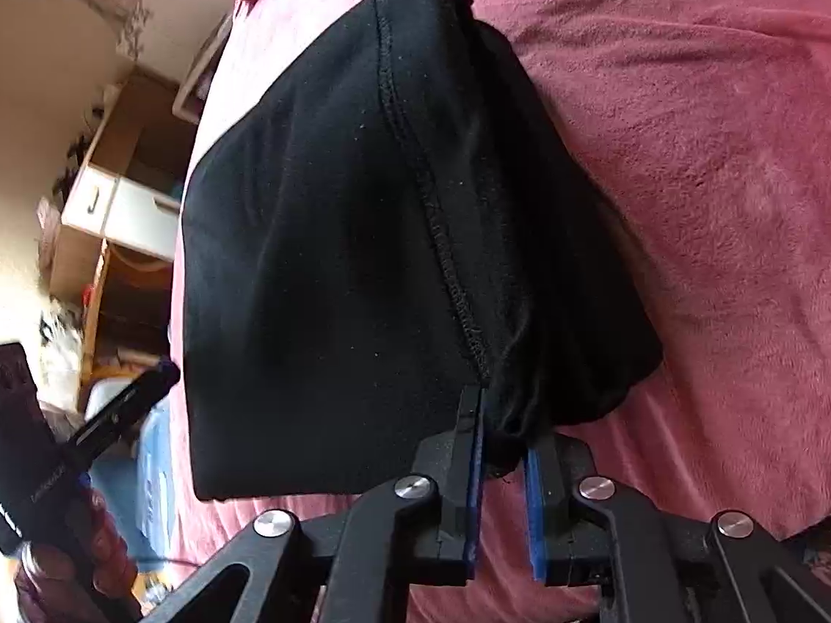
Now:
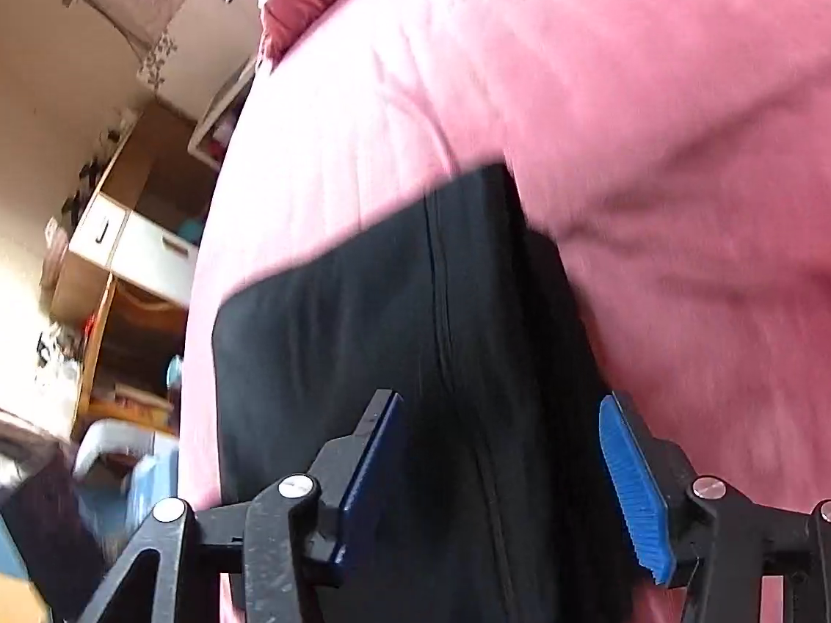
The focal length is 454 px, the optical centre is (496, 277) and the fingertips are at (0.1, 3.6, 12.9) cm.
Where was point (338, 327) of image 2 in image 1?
[288, 131]
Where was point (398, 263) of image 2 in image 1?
[346, 55]
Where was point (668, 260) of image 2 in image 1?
[622, 39]
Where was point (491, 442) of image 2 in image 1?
[439, 183]
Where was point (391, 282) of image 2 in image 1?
[339, 71]
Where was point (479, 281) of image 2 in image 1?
[425, 36]
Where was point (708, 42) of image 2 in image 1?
out of view
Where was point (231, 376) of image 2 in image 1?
[196, 237]
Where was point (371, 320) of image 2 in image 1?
[323, 109]
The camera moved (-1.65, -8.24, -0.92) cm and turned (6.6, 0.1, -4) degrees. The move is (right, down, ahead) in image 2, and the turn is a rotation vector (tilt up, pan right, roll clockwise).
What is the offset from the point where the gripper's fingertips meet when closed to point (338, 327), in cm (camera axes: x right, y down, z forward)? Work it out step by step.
Match in image 1: (288, 131)
Lens distortion: too large to triangulate
Depth by eye ≈ 21.3 cm
Right of the camera ≈ -7.8 cm
Down from the camera ≈ 2.4 cm
From the fingertips = (right, down, depth) - fingertips = (-7.8, 2.4, 21.3) - (0.1, 3.6, 12.9) = (-7.9, -1.2, 8.4) cm
Between the fingers? no
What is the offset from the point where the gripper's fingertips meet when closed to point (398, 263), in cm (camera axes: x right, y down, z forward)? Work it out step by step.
Match in image 1: (346, 55)
Lens distortion: too large to triangulate
Depth by eye ≈ 20.5 cm
Right of the camera = (x - centre x) · depth / focal length = (398 - 496) · 20.5 / 454 = -4.4 cm
Down from the camera = (y - centre y) · depth / focal length = (263 - 277) · 20.5 / 454 = -0.6 cm
From the fingertips = (right, down, depth) - fingertips = (-4.4, -0.6, 20.5) - (0.1, 3.6, 12.9) = (-4.5, -4.2, 7.6) cm
Between the fingers? no
